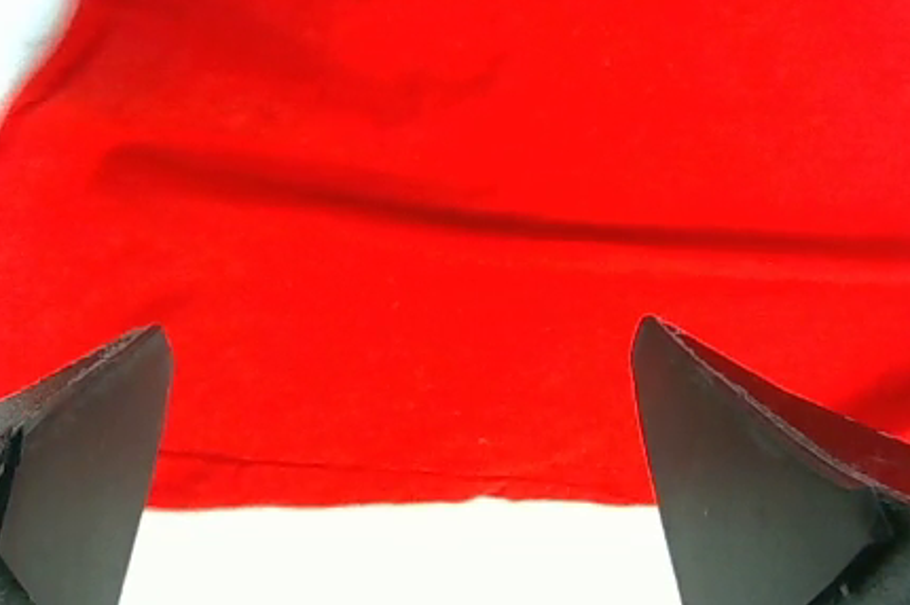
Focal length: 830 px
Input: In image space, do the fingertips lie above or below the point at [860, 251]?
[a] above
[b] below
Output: [b] below
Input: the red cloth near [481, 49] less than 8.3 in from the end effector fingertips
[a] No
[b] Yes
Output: [b] Yes
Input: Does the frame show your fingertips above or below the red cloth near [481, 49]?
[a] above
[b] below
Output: [b] below
